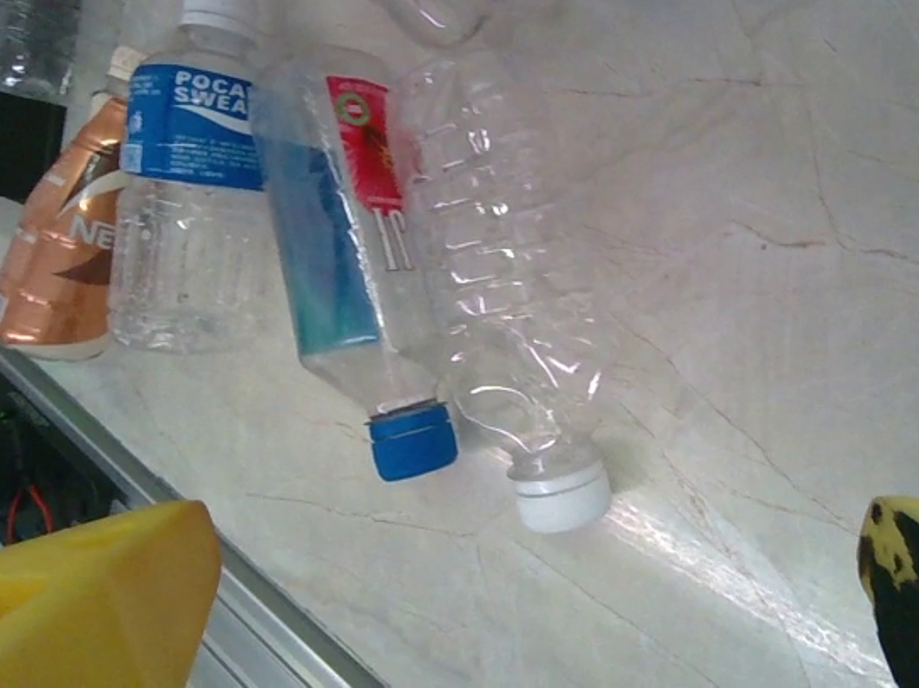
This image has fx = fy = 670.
[request] Turn the image a quarter turn anticlockwise: which of the white cap at (x=565, y=502) or the white-capped bottle at (x=192, y=226) is then nearer the right-hand edge?
[reply] the white cap
[request] Suppose the white-capped bottle at (x=192, y=226) leans over sideways onto the white cap at (x=565, y=502). Which side of the white-capped bottle at (x=192, y=226) should be propped, right or left, camera's view?
[reply] right
[request] If you convert top-origin pixel y to y-up coordinates using y' = height - y, which has the smaller y', the white-capped bottle at (x=192, y=226) or the white cap at (x=565, y=502)?
[reply] the white cap
[request] Which side of the white cap at (x=565, y=502), left or right as the camera sees it, would you poke so that it slides farther from the white-capped bottle at (x=192, y=226)?
[reply] left
